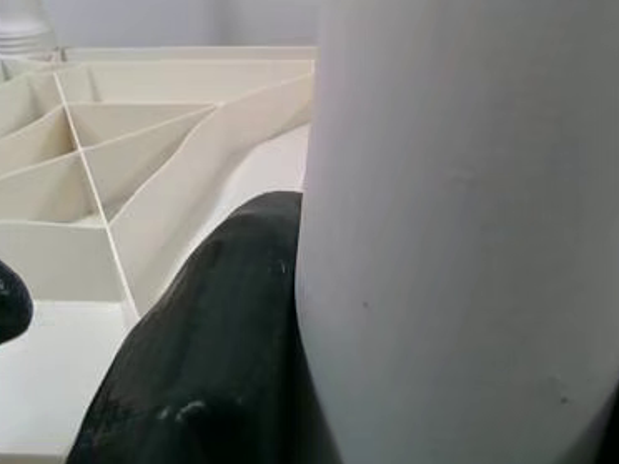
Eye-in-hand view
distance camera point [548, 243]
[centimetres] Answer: 5.3 centimetres
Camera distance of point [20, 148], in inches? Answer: 14.4 inches
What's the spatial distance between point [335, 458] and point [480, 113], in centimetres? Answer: 3.6 centimetres
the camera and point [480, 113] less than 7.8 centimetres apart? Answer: Yes
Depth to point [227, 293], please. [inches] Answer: 2.4 inches
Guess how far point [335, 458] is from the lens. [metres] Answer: 0.066 metres
